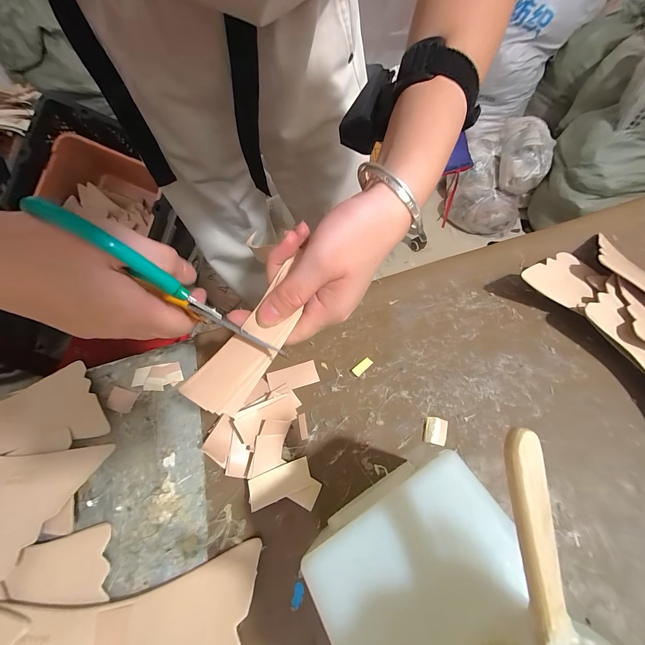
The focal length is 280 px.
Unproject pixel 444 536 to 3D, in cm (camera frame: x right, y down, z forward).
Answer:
(5.7, 10.0, 13.1)

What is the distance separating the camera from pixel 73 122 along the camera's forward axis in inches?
29.55

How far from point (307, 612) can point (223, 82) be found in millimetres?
528

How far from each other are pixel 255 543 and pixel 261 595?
0.108ft

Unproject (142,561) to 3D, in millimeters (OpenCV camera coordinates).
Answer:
(-147, 194, 229)

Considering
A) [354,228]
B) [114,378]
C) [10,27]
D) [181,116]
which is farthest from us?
[10,27]

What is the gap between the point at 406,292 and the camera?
13.00 inches

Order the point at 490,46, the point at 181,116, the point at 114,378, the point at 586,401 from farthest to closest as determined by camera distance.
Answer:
the point at 181,116 > the point at 114,378 > the point at 586,401 > the point at 490,46

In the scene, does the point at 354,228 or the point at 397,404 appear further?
the point at 397,404

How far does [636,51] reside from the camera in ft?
3.361

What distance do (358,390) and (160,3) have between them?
0.427 m

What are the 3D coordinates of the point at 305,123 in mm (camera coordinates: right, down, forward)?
(-25, -297, 420)

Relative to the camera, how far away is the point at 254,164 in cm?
41.4

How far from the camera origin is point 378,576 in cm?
12.6

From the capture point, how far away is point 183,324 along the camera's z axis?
0.218 meters

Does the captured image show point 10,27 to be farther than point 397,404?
Yes

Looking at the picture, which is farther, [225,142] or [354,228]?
[225,142]

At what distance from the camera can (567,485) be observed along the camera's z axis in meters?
0.237

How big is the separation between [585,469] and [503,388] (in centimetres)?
8.5

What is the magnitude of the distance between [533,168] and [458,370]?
1.321 m

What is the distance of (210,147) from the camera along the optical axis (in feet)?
1.386

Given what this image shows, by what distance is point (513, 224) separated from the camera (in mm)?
1237

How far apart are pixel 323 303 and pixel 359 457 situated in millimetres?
151
